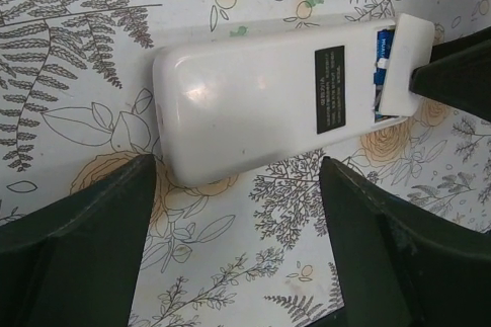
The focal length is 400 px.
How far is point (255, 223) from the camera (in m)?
0.20
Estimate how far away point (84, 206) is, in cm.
9.5
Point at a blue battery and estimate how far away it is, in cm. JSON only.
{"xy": [385, 36], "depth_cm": 18.4}
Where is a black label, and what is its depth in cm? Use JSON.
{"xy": [328, 60], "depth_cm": 16.9}
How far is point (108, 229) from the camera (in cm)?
10.0
